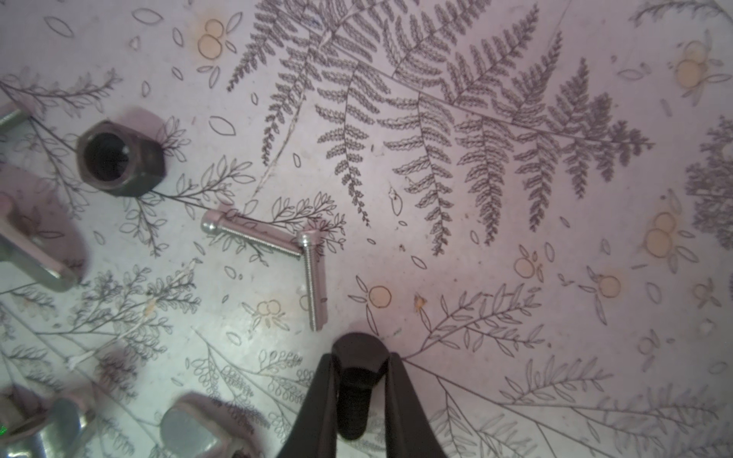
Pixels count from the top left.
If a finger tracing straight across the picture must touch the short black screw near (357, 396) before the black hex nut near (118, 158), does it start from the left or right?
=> right
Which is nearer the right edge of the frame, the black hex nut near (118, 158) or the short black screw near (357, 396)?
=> the short black screw
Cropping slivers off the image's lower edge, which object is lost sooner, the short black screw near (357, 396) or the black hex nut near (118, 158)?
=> the short black screw
